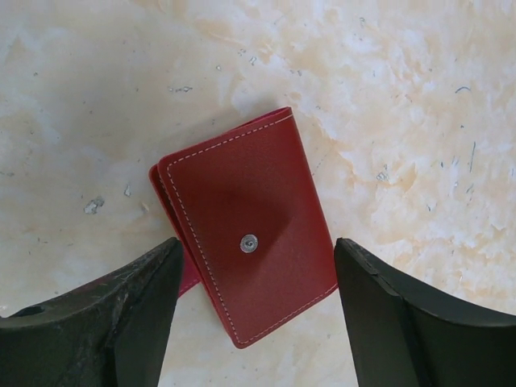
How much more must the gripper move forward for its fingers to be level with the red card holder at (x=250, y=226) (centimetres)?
1.5 centimetres.
